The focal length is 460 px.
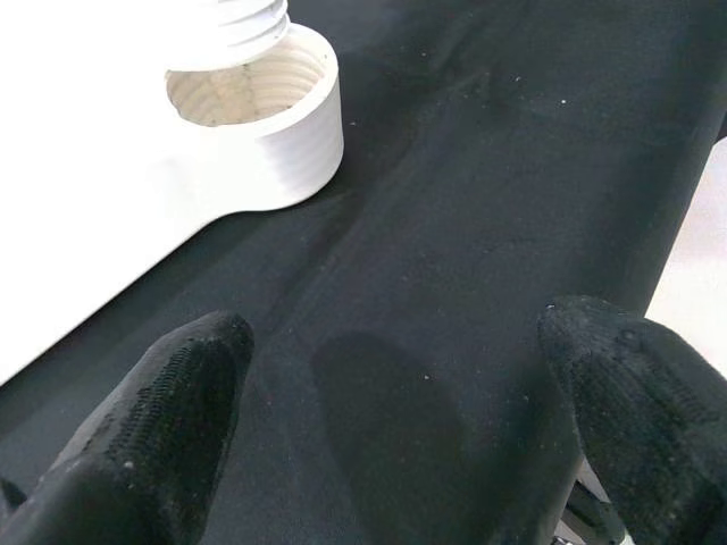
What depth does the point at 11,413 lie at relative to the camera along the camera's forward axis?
0.467 feet

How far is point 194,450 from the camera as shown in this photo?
7.0cm

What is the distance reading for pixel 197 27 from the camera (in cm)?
12.4

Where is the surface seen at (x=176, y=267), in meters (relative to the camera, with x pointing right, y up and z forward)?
(-0.069, 0.001, 0.168)

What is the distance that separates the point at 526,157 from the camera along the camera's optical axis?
0.607ft

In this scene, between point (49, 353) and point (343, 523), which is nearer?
point (343, 523)

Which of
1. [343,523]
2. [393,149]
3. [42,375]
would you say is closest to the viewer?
[343,523]

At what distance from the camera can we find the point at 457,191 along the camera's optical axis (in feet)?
0.59

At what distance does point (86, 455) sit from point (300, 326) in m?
0.10

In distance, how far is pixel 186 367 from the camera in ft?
0.24

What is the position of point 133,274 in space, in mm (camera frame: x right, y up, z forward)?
(-82, -1, 163)

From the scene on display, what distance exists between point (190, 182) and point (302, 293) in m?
0.06

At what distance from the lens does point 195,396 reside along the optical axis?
2.85 inches

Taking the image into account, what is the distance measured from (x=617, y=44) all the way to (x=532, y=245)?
0.13 meters

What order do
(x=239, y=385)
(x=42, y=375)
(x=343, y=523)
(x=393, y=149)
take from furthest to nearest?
(x=393, y=149) > (x=42, y=375) > (x=343, y=523) > (x=239, y=385)

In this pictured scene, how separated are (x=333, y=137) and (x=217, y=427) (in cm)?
11.7

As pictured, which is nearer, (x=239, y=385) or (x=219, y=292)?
(x=239, y=385)

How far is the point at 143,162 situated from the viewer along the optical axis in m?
0.15

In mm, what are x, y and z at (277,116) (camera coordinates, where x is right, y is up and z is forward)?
(-29, 50, 148)

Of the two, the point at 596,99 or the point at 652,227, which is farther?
the point at 596,99

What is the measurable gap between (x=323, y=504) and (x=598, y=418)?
0.255ft

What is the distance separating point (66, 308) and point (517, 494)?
0.15m

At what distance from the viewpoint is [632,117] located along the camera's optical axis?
0.19m
